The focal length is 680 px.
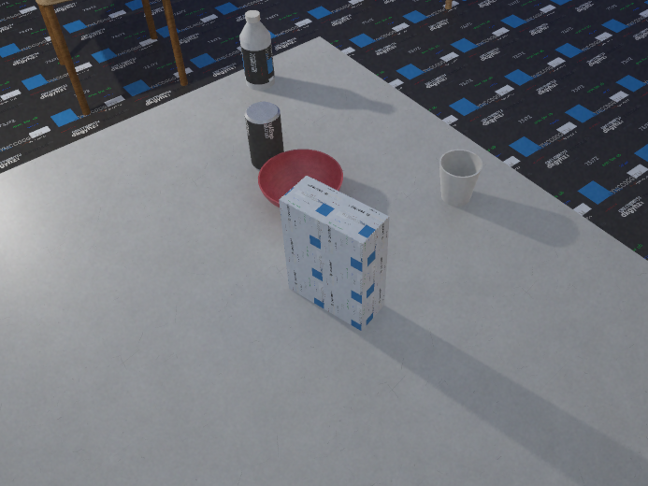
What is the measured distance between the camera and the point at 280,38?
2.833 metres

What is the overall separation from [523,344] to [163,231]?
650 millimetres

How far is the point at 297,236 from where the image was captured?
1.006 metres

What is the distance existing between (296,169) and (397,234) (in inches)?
9.60

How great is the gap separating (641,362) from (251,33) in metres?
0.972

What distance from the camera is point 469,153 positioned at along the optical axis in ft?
4.008

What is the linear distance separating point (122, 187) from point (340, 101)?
1.632ft

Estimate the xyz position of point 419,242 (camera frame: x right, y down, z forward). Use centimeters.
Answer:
(16.7, -0.1, 118.6)

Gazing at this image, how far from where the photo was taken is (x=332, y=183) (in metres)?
1.270

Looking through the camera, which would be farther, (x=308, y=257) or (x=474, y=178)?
(x=474, y=178)

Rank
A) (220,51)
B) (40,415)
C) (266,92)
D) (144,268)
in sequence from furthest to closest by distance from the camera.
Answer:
1. (220,51)
2. (266,92)
3. (144,268)
4. (40,415)

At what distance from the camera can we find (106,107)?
2.544 meters

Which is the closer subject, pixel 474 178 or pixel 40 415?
pixel 40 415

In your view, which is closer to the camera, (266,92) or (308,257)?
(308,257)

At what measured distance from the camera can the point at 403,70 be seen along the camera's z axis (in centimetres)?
264.9

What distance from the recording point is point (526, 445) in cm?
92.5

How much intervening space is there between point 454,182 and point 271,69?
53.3 cm

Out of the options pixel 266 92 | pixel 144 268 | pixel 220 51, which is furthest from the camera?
pixel 220 51

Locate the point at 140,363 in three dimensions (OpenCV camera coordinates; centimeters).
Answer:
(-28.0, 18.4, 103.7)

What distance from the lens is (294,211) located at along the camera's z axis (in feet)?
3.180

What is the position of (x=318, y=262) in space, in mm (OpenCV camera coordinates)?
(-8, 29, 1014)

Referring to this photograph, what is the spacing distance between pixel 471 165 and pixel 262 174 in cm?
38.5

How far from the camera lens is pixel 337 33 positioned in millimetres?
2850
